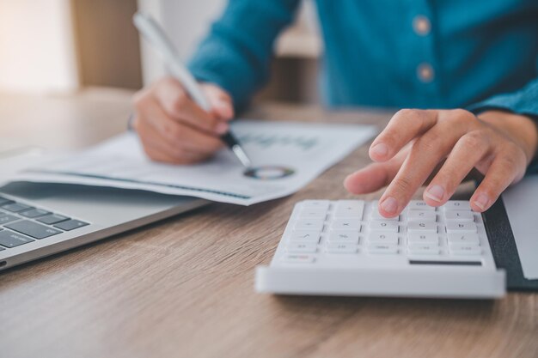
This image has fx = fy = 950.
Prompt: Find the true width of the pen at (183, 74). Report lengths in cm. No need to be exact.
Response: About 1 centimetre, judging by the image.

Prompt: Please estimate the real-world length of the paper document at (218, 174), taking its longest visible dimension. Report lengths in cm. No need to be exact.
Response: I'd put the paper document at (218, 174) at 27 centimetres.

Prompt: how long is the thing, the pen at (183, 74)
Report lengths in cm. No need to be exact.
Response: I'd guess 16 centimetres.

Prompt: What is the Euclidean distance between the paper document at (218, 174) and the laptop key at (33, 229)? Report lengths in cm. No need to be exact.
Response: About 17 centimetres apart.

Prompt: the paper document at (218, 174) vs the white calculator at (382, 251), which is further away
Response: My answer is the paper document.

